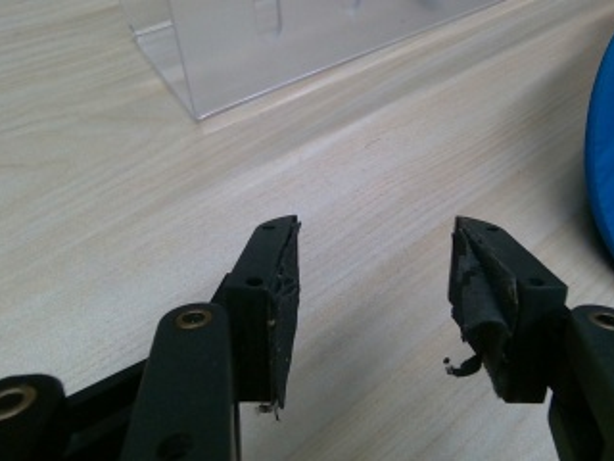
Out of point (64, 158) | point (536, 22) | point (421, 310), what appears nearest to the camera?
point (421, 310)

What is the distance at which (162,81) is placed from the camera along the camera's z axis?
0.622 feet

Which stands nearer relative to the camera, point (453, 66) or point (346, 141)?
point (346, 141)

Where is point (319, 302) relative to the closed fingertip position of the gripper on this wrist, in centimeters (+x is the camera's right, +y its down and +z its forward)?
(-1.5, 1.6, 2.6)

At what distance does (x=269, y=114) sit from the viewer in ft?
0.597

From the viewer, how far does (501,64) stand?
0.209m

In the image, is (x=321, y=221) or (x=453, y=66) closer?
(x=321, y=221)

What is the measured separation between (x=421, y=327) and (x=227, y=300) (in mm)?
83

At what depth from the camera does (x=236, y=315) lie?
72 millimetres

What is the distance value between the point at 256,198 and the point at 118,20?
12.8 centimetres

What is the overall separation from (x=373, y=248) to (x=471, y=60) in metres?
0.128

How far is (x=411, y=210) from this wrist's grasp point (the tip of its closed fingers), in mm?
54

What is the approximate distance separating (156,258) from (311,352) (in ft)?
0.200

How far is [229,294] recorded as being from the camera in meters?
0.072

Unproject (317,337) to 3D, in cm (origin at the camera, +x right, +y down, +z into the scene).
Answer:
(0.4, 3.4, 13.2)

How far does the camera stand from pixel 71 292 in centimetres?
13.7

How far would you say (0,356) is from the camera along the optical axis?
0.126 meters

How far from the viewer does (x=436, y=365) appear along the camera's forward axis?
0.128m

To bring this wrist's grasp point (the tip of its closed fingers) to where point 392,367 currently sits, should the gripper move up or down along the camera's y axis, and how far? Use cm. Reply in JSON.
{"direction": "down", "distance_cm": 3.5}

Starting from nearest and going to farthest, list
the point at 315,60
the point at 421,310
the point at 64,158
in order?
the point at 421,310
the point at 64,158
the point at 315,60

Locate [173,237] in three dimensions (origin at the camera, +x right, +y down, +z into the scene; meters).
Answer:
(-0.046, 0.002, 0.149)

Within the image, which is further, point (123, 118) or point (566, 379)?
point (123, 118)

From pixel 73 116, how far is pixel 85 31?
0.184ft

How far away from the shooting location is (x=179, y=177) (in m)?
0.162

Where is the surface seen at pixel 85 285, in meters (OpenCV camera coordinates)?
(-0.070, 0.018, 0.138)

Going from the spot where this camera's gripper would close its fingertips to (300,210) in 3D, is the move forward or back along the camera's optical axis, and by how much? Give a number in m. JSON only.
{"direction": "forward", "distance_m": 0.045}

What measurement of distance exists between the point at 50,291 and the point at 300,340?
8.0 centimetres
